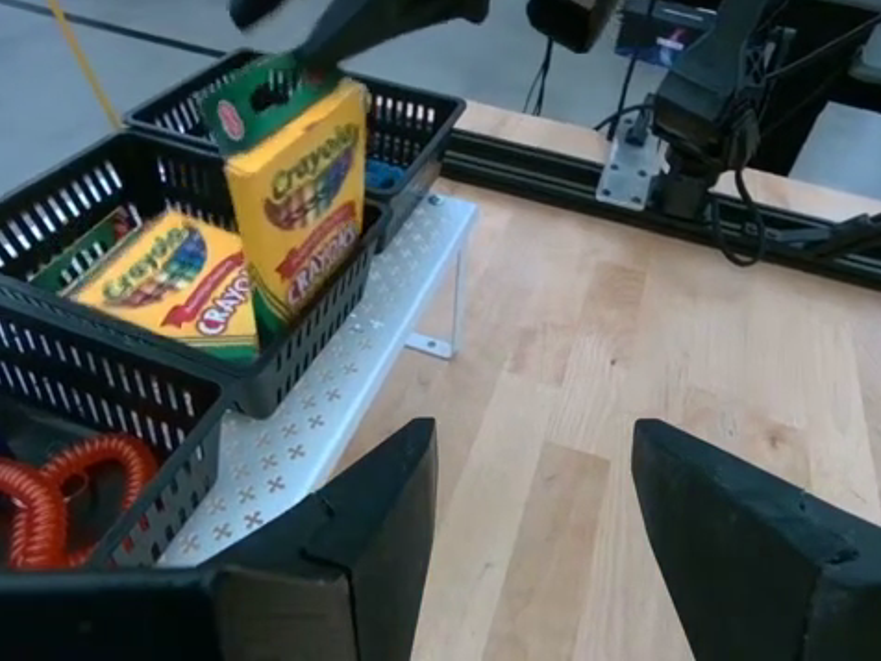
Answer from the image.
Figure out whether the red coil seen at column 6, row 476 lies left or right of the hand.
left
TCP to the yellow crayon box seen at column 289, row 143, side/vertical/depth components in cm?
left by 7.0, up by 4.8, forward by 9.5
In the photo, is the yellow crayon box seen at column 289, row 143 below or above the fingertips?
above
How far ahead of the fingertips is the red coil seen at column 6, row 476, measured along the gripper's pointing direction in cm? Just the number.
8.0
